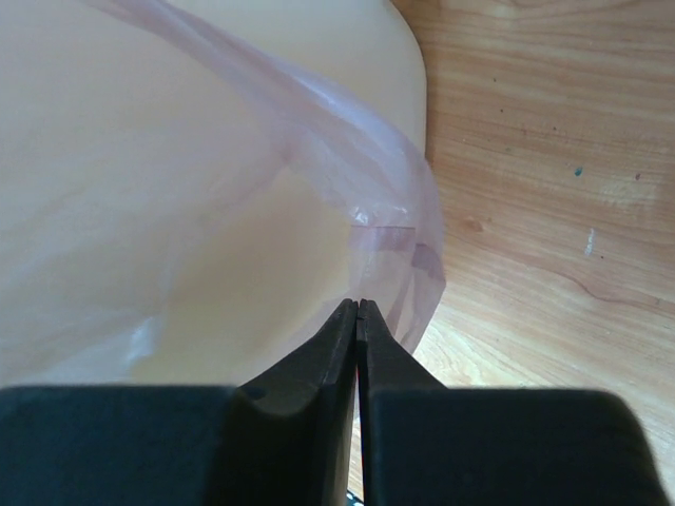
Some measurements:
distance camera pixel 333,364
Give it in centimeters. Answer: 9.1 cm, roughly.
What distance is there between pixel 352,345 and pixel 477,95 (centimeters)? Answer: Estimated: 12.9 cm.
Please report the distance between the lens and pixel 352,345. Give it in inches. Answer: Looks like 4.1 in.
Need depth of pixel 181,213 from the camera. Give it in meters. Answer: 0.218 m from the camera.
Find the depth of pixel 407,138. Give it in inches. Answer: It's 7.8 in away.
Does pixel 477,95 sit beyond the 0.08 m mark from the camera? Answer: yes
